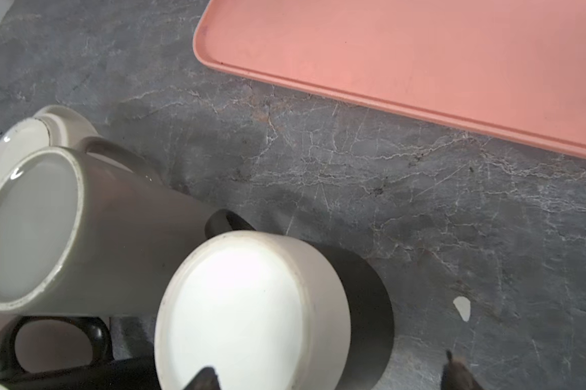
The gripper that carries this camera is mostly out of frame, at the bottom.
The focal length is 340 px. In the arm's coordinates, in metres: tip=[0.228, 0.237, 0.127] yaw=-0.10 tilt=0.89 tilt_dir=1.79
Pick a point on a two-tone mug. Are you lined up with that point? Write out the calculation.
Two-tone mug: pixel (250, 330)
Where the gripper would land if lowered straight down: (398, 357)
Gap right in the picture ≈ -0.035 m
Gap up in the picture ≈ 0.014 m
Picture right, in the arm's axes = (cos(yaw), sin(yaw)) = (cos(-0.10), sin(-0.10)) = (0.995, -0.100)
Picture up, in the arm's axes = (-sin(yaw), cos(yaw)) = (0.100, 0.995)
Move = gap right × picture right + gap up × picture up = -0.035 × (0.995, -0.100) + 0.014 × (0.100, 0.995) = (-0.033, 0.017) m
Target = tip + move = (0.228, 0.237) + (-0.033, 0.017) = (0.195, 0.254) m
Length of the move = √((-0.033)² + 0.017²) = 0.037 m
Lined up (within 0.02 m)? 0.037 ≥ 0.02, so no
